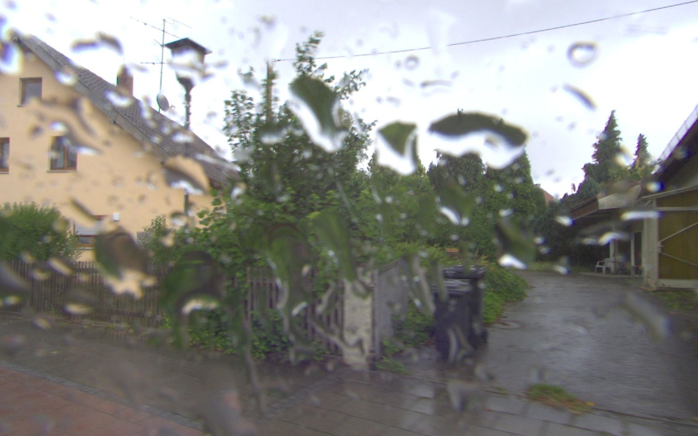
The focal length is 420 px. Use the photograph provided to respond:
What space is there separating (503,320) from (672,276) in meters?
6.53

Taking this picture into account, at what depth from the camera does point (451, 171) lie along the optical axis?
135 ft

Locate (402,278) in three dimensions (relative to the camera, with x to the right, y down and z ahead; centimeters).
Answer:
(77, 84, 608)

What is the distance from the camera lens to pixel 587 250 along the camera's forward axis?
27198 mm

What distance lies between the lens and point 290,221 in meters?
5.78

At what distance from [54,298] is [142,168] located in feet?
23.9

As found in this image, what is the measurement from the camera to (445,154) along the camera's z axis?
39283 millimetres

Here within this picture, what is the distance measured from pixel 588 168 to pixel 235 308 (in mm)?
33989

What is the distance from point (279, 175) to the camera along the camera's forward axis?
5.69 metres

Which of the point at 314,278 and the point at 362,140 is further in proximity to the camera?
the point at 362,140

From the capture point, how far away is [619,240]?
23801 mm

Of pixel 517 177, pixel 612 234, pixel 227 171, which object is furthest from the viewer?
pixel 517 177

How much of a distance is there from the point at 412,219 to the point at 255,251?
9.25 m

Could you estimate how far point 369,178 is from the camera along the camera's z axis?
46.6 feet

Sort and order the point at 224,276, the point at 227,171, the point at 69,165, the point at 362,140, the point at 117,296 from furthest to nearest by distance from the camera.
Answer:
the point at 227,171 → the point at 69,165 → the point at 117,296 → the point at 362,140 → the point at 224,276

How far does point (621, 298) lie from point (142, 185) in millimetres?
14132

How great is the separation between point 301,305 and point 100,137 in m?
12.8

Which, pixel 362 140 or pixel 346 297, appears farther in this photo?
pixel 362 140

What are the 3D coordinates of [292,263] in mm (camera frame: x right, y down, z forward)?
(-740, 573, 5481)

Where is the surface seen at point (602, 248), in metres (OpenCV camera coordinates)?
(17.73, 2.04, 29.77)

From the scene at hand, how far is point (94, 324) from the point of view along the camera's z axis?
7063 millimetres

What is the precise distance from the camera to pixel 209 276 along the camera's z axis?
596 cm

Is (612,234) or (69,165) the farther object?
(612,234)
